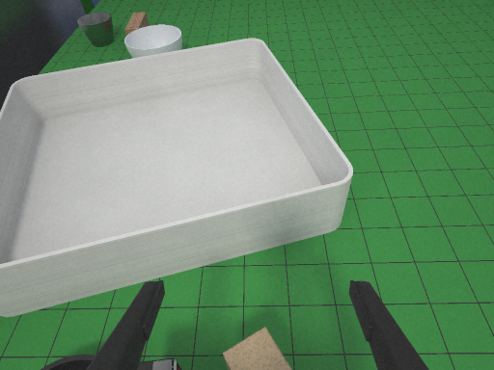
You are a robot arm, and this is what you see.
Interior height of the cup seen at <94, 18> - 3.9cm
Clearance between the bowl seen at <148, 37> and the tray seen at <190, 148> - 7.0cm
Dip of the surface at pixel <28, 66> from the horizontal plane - 90°
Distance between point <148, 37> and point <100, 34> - 10.8cm
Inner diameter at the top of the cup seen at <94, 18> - 5.8cm
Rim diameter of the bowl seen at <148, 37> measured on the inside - 9.3cm
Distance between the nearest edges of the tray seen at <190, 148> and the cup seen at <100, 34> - 21.9cm
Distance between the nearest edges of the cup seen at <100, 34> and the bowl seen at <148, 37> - 8.8cm
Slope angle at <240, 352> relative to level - 0°
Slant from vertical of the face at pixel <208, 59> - 0°
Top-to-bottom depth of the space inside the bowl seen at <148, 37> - 4.7cm
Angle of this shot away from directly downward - 43°
